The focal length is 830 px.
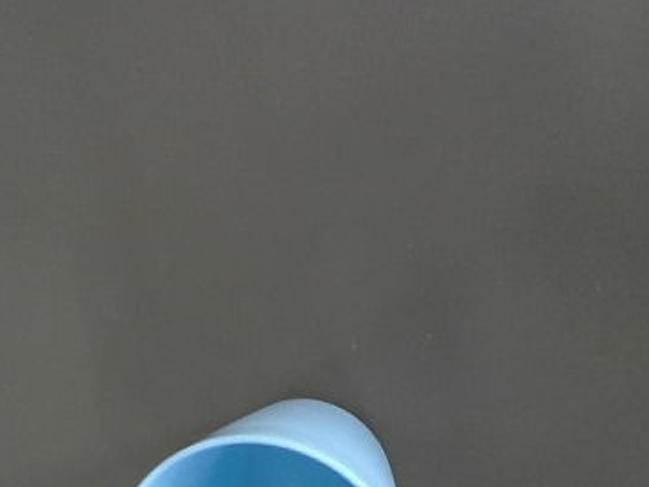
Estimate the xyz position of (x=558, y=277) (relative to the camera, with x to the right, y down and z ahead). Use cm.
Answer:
(7.4, 1.1, 27.4)

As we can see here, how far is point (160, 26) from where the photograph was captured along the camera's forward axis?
0.942 ft

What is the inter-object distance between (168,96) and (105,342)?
0.299 ft

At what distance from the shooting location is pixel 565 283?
0.274m

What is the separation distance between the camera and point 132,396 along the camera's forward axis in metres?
0.296

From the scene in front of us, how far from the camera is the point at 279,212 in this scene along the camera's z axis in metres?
0.285

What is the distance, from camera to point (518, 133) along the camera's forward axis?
27.4 cm

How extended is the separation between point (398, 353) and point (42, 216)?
136 mm

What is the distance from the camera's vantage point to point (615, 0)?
10.53 inches

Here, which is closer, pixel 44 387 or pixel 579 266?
pixel 579 266

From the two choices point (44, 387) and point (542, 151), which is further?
point (44, 387)

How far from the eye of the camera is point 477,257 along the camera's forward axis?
277 mm

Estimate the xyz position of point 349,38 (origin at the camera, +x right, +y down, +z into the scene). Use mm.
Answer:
(9, -69, 279)

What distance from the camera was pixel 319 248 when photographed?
0.932ft

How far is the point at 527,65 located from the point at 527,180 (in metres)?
0.037

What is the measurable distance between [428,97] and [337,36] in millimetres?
37

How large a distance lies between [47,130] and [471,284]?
0.159 m

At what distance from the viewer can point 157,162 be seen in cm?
29.0

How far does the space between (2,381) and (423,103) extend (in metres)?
0.182

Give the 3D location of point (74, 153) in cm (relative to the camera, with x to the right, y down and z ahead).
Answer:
(-9.1, -3.2, 29.4)

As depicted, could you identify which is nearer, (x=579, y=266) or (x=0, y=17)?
(x=579, y=266)
